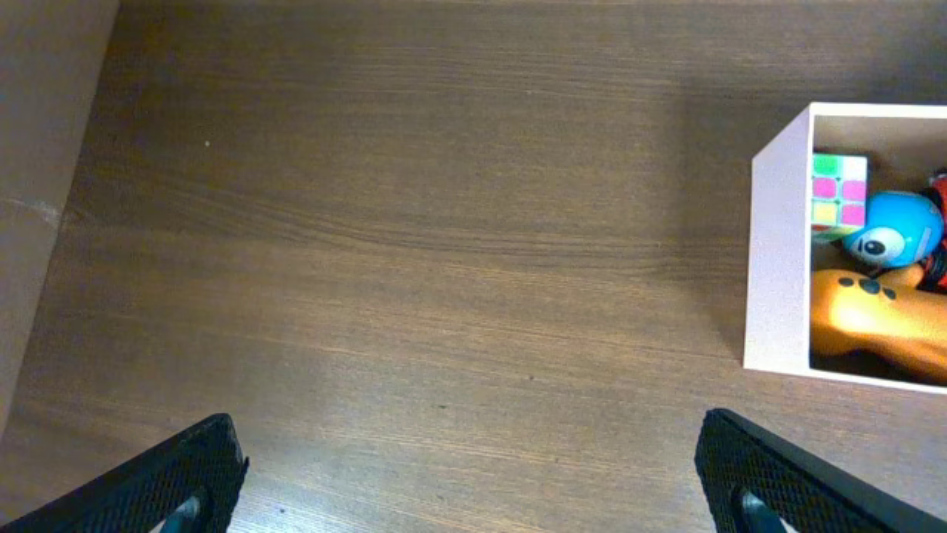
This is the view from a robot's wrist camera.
Work out how far the gripper fingertips are from the yellow toy. A rough figure will do.
The distance separating the yellow toy from the fingertips is 37 centimeters.
Measure how far the multicoloured block is from the gripper's fingertips. A rough figure will do.
From the end effector fingertips to the multicoloured block it is 40 centimeters.
Is the blue ball leftward or rightward of the gripper?
The side of the gripper that the blue ball is on is the right.
how far ahead along the gripper direction is the blue ball
A rough figure will do.
Along the gripper's pointing direction, the blue ball lies ahead of the fingertips by 25 centimeters.
